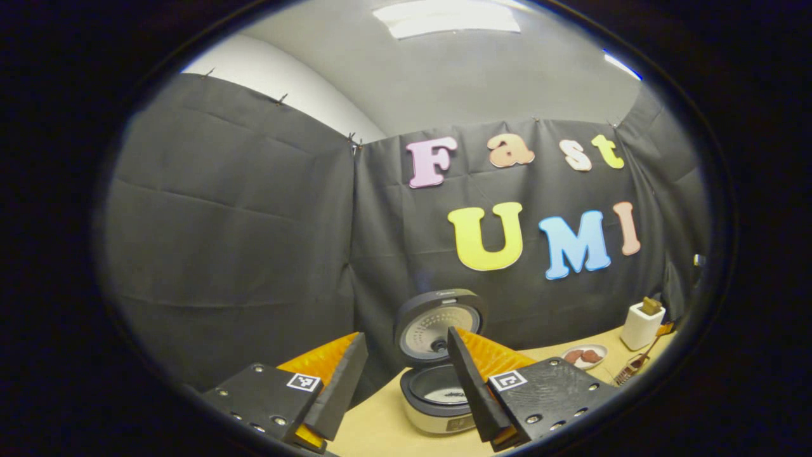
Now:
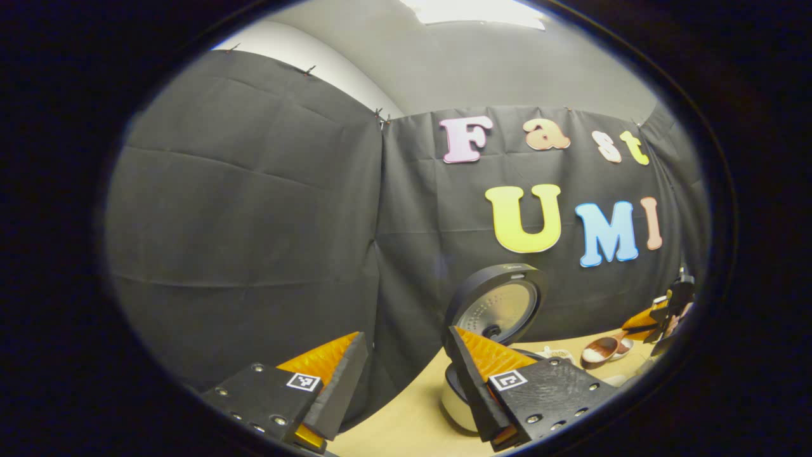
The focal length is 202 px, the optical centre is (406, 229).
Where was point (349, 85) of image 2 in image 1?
[326, 107]
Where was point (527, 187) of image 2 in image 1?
[488, 207]
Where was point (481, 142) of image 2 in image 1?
[445, 164]
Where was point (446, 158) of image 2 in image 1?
[412, 183]
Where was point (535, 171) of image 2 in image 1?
[497, 189]
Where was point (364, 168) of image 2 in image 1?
[336, 196]
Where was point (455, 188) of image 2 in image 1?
[419, 212]
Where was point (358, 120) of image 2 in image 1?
[330, 148]
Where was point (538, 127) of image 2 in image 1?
[502, 143]
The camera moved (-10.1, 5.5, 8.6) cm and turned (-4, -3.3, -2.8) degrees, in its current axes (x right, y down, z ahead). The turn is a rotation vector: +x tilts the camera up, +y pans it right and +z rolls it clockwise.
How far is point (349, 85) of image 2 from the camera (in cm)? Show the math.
Match in image 1: (326, 107)
Lens distortion: too large to triangulate
Estimated depth ≈ 163.0 cm
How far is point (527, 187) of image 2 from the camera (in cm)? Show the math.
Match in image 1: (488, 207)
Lens distortion: too large to triangulate
Estimated depth ≈ 79.8 cm
